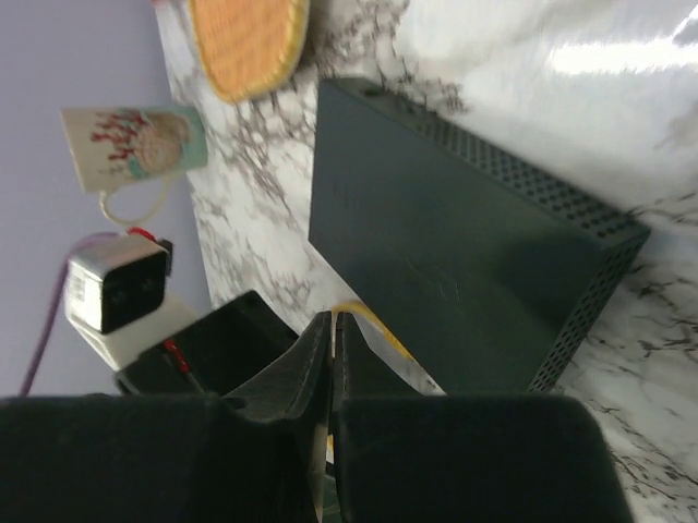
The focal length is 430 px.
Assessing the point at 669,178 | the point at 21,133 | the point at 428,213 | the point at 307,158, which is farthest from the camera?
the point at 21,133

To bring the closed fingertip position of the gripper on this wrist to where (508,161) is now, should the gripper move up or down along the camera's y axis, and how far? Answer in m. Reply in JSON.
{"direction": "up", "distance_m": 0.055}

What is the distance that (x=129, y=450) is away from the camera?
1.23 inches

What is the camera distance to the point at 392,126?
0.17 meters

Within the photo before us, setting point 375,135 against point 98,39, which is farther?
point 98,39

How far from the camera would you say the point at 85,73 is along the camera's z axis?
0.56 meters

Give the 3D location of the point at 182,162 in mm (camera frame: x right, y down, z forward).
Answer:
(-199, -119, 501)

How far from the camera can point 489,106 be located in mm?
161

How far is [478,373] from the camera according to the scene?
167 millimetres

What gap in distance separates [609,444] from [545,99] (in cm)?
12.5

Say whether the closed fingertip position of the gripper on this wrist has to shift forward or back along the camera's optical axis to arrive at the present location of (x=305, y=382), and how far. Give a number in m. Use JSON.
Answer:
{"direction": "back", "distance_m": 0.064}

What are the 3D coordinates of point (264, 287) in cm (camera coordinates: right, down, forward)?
(-9.3, 2.5, 45.7)

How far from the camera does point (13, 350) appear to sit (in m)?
0.63

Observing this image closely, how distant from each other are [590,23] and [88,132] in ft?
1.53

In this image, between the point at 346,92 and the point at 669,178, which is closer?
the point at 669,178

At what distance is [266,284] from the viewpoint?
1.479 ft

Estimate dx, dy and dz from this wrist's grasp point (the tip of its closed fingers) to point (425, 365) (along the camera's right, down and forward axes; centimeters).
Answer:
(4.0, 2.7, 4.8)

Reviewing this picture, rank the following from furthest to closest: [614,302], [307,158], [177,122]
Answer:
[177,122] > [307,158] > [614,302]

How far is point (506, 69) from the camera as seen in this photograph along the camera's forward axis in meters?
0.15

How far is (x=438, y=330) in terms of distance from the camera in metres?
0.18

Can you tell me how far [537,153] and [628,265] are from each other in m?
0.05

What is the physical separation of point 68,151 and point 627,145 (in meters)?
0.67

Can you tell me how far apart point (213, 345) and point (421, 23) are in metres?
0.19

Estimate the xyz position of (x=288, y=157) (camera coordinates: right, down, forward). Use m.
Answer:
(-0.048, -0.080, 0.321)

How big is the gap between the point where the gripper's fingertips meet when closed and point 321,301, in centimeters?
19.3

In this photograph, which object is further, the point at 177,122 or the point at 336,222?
the point at 177,122

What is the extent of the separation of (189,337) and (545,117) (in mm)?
200
